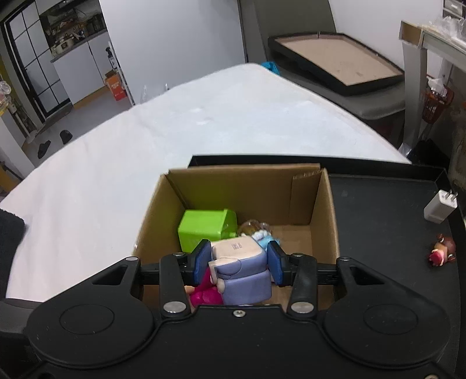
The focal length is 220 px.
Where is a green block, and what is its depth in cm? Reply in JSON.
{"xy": [204, 227], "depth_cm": 20.4}
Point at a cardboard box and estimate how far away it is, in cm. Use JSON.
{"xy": [256, 180], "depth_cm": 19.7}
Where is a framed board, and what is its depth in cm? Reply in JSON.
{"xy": [337, 62], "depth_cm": 55.7}
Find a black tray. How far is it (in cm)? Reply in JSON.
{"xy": [378, 210], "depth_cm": 25.0}
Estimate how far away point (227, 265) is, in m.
0.119
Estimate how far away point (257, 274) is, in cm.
12.3
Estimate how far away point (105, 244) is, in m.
0.275
